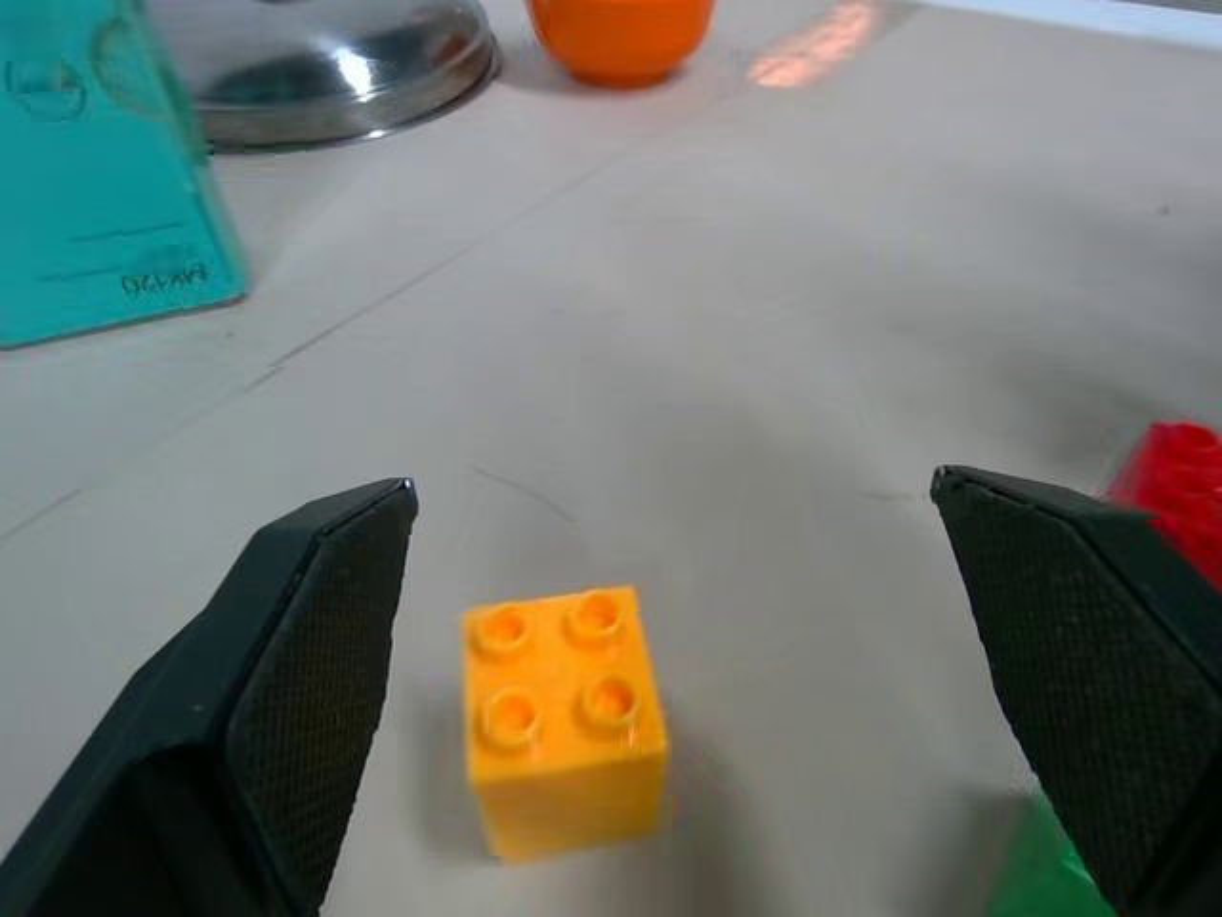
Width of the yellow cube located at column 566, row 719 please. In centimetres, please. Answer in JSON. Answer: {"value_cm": 3}
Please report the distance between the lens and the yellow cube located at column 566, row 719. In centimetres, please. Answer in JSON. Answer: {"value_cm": 12}
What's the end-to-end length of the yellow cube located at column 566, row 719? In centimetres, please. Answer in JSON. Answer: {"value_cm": 5}
